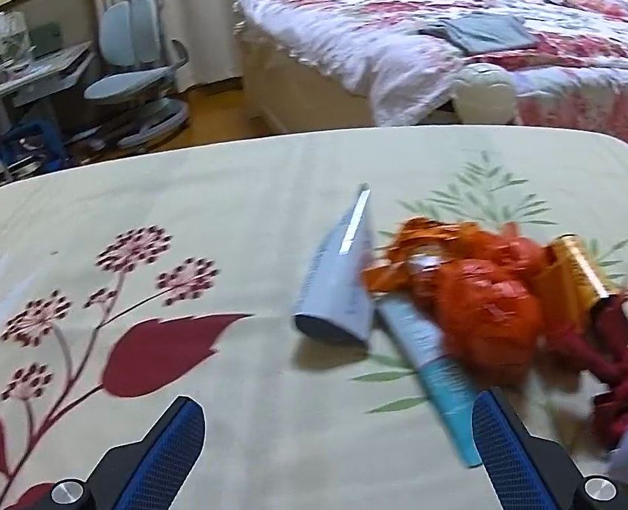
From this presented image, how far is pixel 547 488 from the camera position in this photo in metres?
0.070

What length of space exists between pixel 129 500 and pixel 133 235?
0.272 m

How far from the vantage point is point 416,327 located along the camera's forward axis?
198 mm

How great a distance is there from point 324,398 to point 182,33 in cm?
278.4

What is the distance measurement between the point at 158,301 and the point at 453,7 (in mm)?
1204

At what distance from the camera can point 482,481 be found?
147 mm

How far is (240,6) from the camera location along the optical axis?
1.743 metres

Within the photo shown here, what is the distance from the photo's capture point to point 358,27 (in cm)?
88.4

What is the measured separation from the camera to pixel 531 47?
0.660 metres

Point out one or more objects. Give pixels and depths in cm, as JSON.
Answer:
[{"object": "desk", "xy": [53, 204], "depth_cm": 38.7}]

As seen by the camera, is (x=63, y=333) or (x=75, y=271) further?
(x=75, y=271)

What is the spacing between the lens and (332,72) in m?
0.859

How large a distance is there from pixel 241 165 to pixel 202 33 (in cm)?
254.6

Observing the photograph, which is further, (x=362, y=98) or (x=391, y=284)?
(x=362, y=98)

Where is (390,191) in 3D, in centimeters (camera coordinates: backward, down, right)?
(-31.9, -4.6, 5.4)

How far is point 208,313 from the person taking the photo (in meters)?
0.239

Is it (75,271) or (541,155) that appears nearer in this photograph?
(75,271)

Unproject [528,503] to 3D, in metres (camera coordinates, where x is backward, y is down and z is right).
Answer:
(-0.073, 0.050, 0.043)
